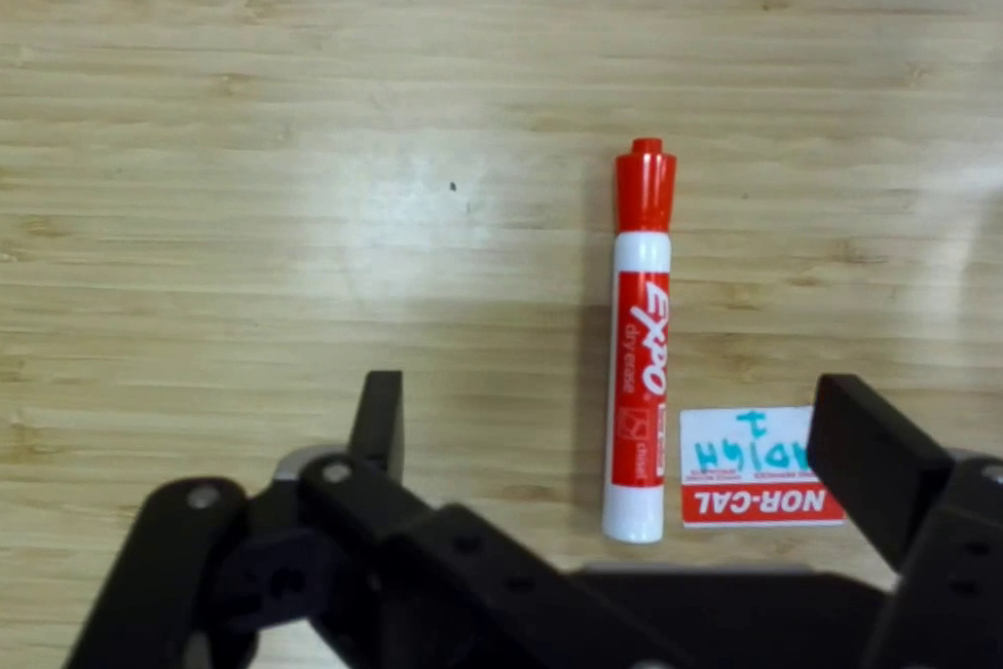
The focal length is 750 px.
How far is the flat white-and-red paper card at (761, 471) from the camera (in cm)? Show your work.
Real span: about 3.8 cm
Edges: (760, 407), (763, 526)
Apparent span = sqrt((763 - 760)^2 + (526 - 407)^2) = 119 px
Distance from the camera = focal length * real span / apparent span = 750 * 3.8 / 119 = 23.9 cm
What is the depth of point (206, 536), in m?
0.098
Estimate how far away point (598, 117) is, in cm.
23.6
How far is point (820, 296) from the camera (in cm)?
23.6
